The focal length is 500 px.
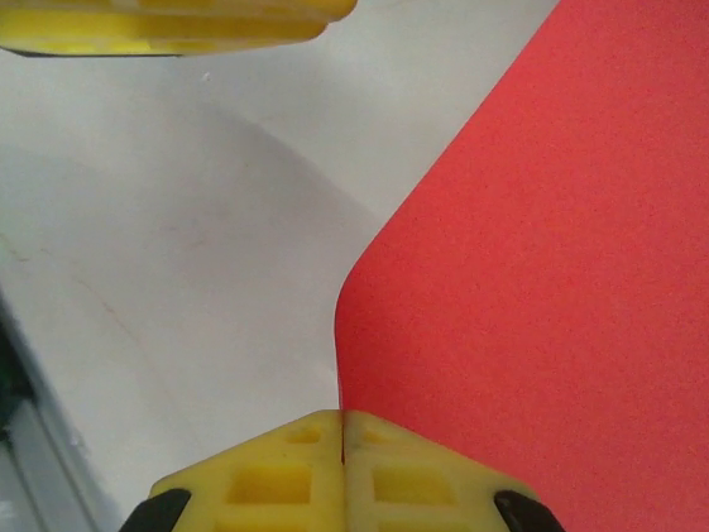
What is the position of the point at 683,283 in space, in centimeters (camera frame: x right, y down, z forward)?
(7.5, 0.4, 11.6)

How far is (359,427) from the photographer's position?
8.3 cm

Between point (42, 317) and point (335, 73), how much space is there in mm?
194

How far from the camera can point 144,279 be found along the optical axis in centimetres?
21.4

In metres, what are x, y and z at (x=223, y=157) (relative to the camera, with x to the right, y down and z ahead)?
(-0.054, -0.045, 0.201)

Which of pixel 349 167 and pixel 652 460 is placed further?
pixel 349 167

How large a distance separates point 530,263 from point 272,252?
0.09 m

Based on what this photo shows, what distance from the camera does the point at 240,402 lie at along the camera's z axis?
7.12 inches

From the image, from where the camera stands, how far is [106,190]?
236 millimetres

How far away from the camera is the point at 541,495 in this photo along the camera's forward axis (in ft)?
0.40

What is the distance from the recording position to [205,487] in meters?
0.06

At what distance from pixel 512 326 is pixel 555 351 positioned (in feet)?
0.04

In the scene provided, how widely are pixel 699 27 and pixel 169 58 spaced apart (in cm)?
20.3

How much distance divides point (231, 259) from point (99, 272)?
83 millimetres

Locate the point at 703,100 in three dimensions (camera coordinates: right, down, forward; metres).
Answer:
(0.083, -0.039, 0.119)

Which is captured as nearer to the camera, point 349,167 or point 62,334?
point 349,167

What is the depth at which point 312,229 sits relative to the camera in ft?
0.57

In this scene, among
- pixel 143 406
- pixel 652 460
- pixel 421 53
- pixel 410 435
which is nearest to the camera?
pixel 410 435

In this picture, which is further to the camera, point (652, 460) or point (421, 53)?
point (421, 53)

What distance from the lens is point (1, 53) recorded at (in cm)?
30.8

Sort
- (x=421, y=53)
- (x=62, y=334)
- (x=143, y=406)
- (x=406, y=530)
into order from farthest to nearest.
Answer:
1. (x=62, y=334)
2. (x=143, y=406)
3. (x=421, y=53)
4. (x=406, y=530)

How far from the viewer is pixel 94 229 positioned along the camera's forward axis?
0.775ft
